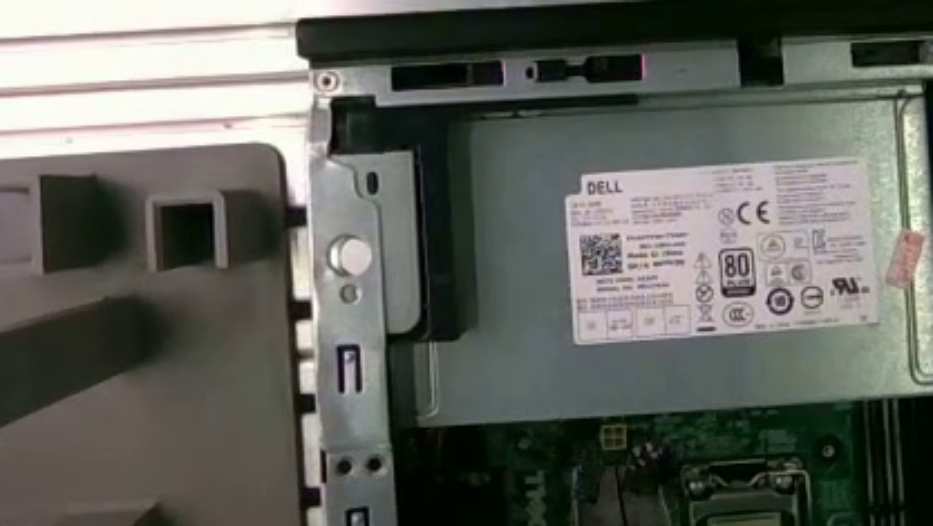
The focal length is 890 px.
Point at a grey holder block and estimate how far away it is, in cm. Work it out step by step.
Pixel: (39, 227)
Edge pixels: (27, 181), (39, 275)
Span in the image = √((39 − 27)² + (275 − 181)²) = 95 px
True span ≈ 3.7 cm
Depth = focal length × true span ÷ span in the image = 890 × 3.7 ÷ 95 = 34.7 cm
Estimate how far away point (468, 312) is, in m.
0.22
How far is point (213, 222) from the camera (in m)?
0.36
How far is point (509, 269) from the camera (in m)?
0.22
